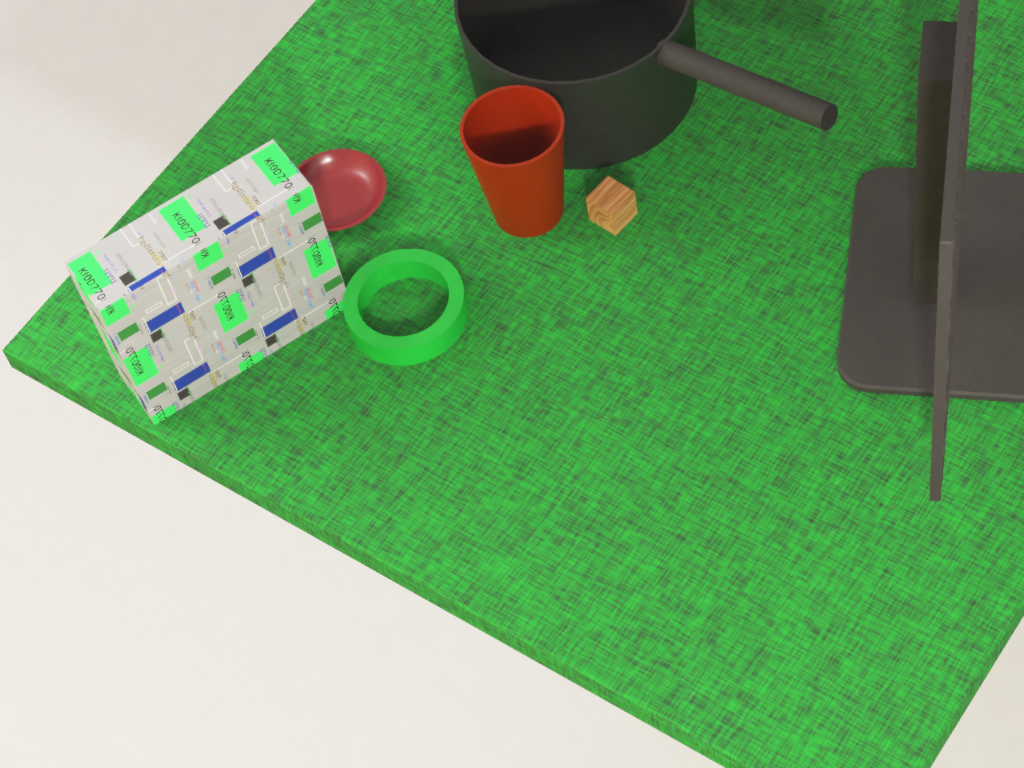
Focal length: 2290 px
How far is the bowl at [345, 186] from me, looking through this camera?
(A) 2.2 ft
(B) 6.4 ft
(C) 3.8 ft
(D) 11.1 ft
(B) 6.4 ft

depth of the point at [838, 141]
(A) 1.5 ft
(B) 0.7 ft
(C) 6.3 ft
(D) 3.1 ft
(C) 6.3 ft

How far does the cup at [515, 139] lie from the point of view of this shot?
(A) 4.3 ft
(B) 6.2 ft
(B) 6.2 ft

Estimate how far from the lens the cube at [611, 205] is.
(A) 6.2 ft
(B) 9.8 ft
(A) 6.2 ft

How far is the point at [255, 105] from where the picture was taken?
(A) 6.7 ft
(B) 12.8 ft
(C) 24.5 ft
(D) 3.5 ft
(A) 6.7 ft

